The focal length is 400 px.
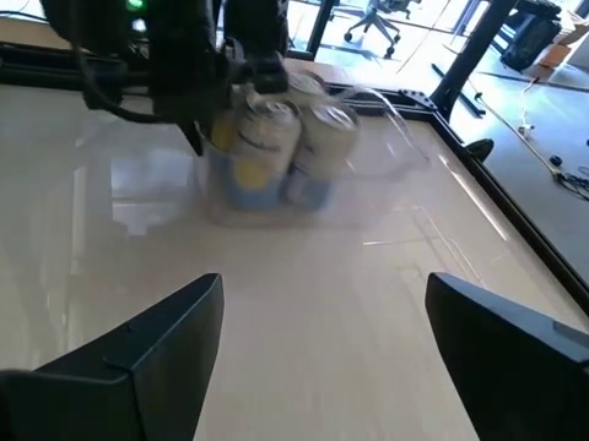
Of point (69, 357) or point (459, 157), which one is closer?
point (69, 357)

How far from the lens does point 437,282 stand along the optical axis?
0.101 metres

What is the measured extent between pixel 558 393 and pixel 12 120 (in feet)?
1.823

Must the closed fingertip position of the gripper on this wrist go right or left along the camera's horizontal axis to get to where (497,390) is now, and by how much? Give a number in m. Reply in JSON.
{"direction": "right", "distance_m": 0.029}

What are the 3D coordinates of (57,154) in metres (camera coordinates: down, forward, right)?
(-0.073, 0.437, -0.265)

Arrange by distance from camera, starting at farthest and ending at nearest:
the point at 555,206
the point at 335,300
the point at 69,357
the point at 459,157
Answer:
the point at 555,206 > the point at 459,157 > the point at 335,300 > the point at 69,357

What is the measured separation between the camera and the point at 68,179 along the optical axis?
418 mm

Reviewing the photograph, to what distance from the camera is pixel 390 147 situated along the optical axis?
666 mm

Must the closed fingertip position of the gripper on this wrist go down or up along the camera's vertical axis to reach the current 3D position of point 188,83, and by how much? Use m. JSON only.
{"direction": "up", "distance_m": 0.124}

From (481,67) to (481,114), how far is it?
111.5 centimetres

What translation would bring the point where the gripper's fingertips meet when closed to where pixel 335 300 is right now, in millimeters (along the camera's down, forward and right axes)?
(65, 307, 33)

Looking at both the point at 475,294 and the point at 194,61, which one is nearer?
the point at 475,294

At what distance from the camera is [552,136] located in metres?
3.360

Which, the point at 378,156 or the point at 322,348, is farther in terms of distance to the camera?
the point at 378,156

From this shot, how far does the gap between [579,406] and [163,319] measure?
2.74 inches

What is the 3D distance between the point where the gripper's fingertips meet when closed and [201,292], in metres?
0.036

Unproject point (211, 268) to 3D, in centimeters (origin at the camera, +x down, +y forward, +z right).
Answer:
(4.9, 39.7, -8.3)

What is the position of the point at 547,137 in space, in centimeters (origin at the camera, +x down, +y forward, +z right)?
(-69.1, 330.5, 211.2)

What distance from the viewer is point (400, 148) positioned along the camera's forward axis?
0.673m

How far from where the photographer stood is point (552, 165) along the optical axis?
2.968 meters

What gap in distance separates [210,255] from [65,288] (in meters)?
0.133

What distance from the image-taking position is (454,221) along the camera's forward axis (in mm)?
576

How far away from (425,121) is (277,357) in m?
0.585

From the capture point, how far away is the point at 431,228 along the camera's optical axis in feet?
1.793

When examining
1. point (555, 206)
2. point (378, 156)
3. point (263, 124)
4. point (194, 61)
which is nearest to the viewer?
point (194, 61)

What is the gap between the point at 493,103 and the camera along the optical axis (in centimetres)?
346.7
